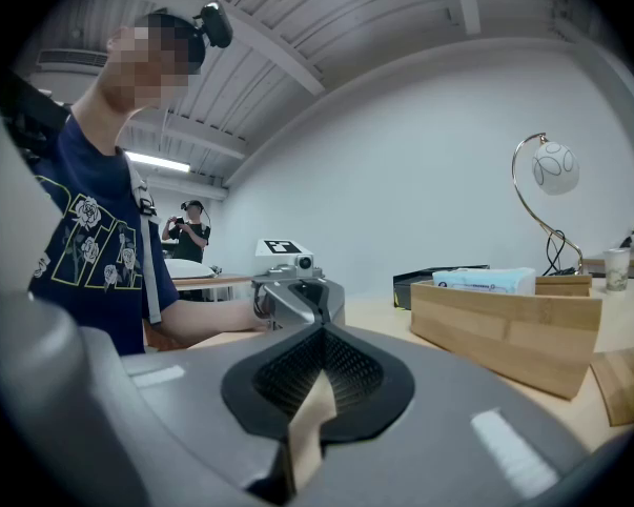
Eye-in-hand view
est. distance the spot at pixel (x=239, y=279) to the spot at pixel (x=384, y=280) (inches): 50
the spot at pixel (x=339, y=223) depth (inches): 46
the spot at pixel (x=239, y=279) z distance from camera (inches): 57
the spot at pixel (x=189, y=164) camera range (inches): 73
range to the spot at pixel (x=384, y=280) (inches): 38
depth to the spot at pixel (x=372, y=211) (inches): 39
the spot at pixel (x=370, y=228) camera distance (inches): 40
